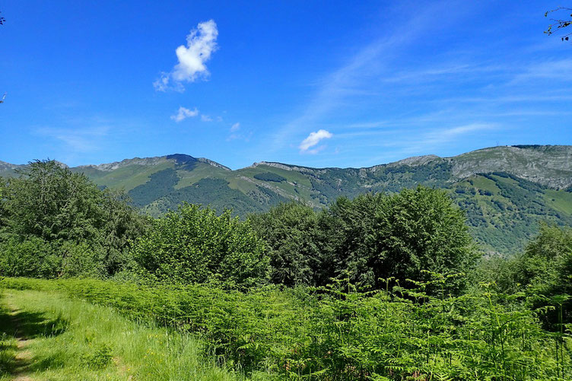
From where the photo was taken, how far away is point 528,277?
34844mm

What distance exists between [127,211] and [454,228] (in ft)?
144

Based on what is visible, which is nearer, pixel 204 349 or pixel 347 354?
pixel 347 354

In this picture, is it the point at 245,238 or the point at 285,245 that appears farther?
the point at 285,245

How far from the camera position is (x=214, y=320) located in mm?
6520

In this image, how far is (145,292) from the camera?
10.4m

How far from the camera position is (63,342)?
22.1 feet

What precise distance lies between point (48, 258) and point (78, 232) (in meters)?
6.49

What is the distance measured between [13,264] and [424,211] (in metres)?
40.0

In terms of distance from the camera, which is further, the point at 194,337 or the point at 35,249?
the point at 35,249

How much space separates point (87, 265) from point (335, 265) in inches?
1134

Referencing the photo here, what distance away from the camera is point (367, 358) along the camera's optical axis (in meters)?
3.92

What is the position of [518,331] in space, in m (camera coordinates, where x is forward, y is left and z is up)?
(3.15, -2.66, -1.61)

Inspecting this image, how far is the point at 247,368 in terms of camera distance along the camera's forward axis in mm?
6035

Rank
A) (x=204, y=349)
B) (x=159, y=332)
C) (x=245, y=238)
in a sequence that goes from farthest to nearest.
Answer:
(x=245, y=238), (x=159, y=332), (x=204, y=349)

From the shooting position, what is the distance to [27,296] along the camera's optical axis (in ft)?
49.2

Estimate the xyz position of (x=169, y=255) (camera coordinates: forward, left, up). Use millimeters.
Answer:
(19844, 8413, -4713)

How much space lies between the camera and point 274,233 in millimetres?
43969

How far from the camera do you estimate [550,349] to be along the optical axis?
427 cm

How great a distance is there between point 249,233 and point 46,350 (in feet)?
62.8

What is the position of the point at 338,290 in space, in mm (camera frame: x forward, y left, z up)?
(5047, -969, -1840)

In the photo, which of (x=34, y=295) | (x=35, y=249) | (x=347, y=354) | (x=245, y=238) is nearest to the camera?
(x=347, y=354)

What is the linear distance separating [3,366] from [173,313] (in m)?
4.16
